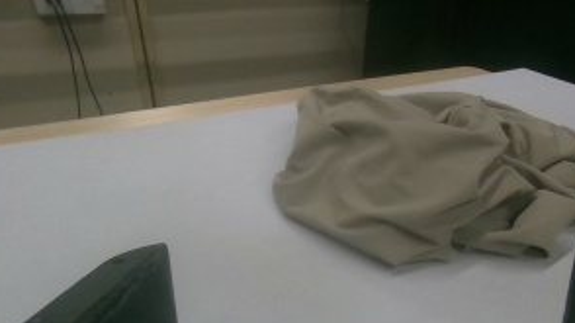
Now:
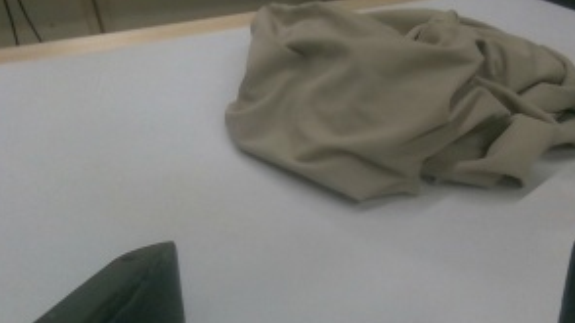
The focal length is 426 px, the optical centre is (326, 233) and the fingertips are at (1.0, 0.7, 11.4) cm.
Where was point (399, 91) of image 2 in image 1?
[433, 168]
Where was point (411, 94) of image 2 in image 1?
[443, 171]
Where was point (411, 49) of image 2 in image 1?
[443, 132]
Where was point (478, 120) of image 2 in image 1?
[504, 195]
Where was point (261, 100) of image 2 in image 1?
[306, 172]
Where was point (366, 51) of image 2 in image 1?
[402, 133]
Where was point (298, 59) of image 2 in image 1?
[341, 137]
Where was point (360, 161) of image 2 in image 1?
[396, 229]
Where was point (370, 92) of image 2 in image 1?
[406, 168]
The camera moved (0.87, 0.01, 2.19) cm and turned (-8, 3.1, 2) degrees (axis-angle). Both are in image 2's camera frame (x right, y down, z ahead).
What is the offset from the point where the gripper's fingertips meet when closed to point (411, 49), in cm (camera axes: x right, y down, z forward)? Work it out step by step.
Same point in image 1: (443, 132)
Lens distortion: small
With the camera's turn undone = (443, 132) rotated by (8, -3.1, -2) degrees = (418, 65)
Disparity in y = 65 − 49 = 16 px
Pixels from centre = 65 − 233 = -168 px
Depth = (focal length × move down − pixels from centre × move ahead) ÷ disparity = (426 × 0.01 − (-168) × 2.19) ÷ 16 = (4.26 − (-367.92)) ÷ 16 = 372.18 ÷ 16 = 23.3 cm
Right of the camera = (x − centre x) × depth ÷ focal length = (411 − 326) × 23.3 ÷ 426 = 4.6 cm
Down from the camera = (y − centre y) × depth ÷ focal length = (49 − 233) × 23.3 ÷ 426 = -10.1 cm
Offset = (right, down, depth) − fingertips = (4.6, -10.1, 23.3) − (1.0, 0.7, 11.4) = (3.6, -10.8, 11.9) cm
Between the fingers? no
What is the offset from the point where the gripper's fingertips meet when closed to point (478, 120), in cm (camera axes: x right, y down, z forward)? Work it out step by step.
Same point in image 1: (504, 195)
Lens distortion: small
With the camera's turn undone = (504, 195) rotated by (8, -3.1, -2) degrees = (479, 129)
Disparity in y = 129 − 120 = 9 px, too small to triangulate
Depth by eye ≈ 23.3 cm
Right of the camera = (x − centre x) × depth ÷ focal length = (478 − 326) × 23.3 ÷ 426 = 8.3 cm
Down from the camera = (y − centre y) × depth ÷ focal length = (120 − 233) × 23.3 ÷ 426 = -6.2 cm
Offset = (right, down, depth) − fingertips = (8.3, -6.2, 23.3) − (1.0, 0.7, 11.4) = (7.3, -6.9, 11.9) cm
Between the fingers? no
